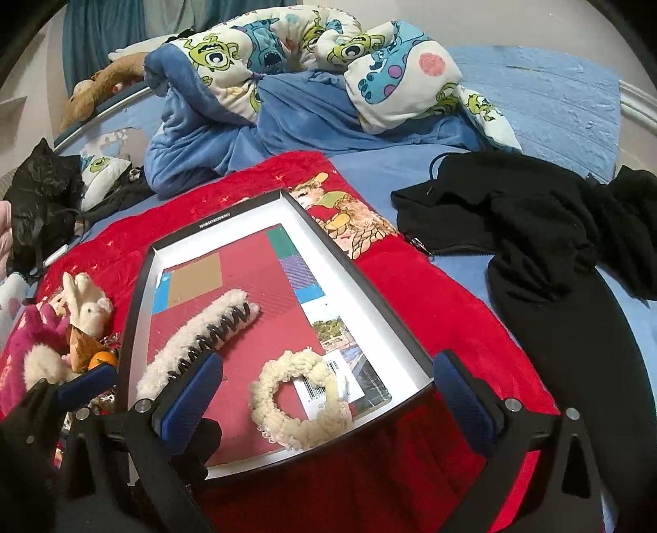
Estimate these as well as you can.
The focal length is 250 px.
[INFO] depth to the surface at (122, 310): 26.1 cm
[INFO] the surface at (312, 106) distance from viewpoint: 62.6 cm
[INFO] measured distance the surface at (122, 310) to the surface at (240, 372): 23.6 cm
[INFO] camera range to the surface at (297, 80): 61.0 cm
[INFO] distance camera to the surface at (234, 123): 62.4 cm
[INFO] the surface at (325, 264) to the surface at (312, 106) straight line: 63.3 cm
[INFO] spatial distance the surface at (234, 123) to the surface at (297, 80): 24.1 cm
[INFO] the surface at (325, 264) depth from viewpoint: 23.6 cm
